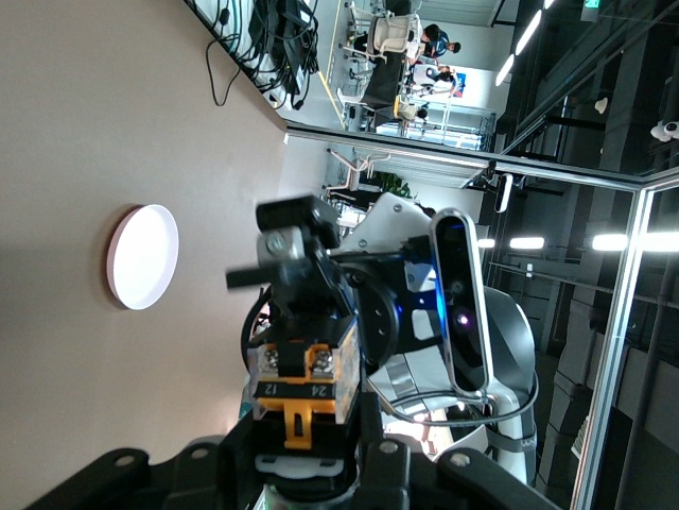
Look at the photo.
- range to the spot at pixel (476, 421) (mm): 384
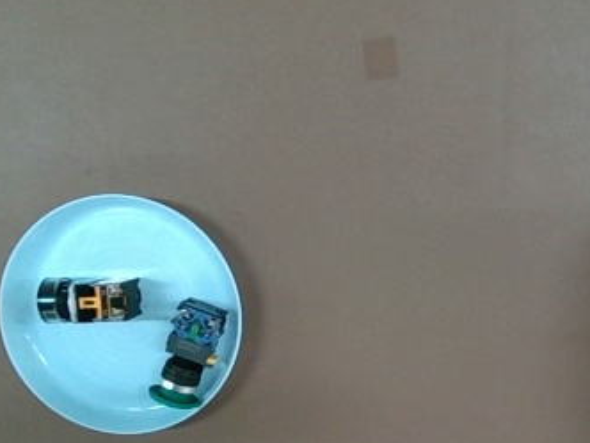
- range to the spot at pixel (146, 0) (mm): 540
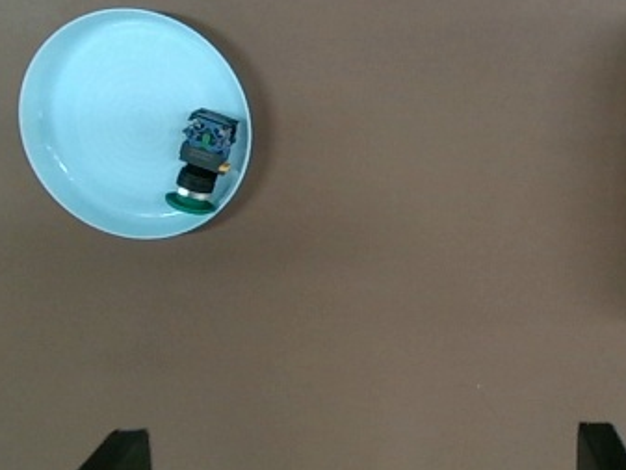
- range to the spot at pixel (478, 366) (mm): 627
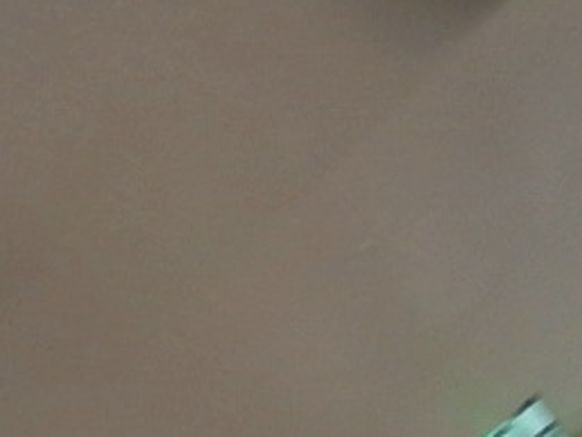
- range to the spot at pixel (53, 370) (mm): 474
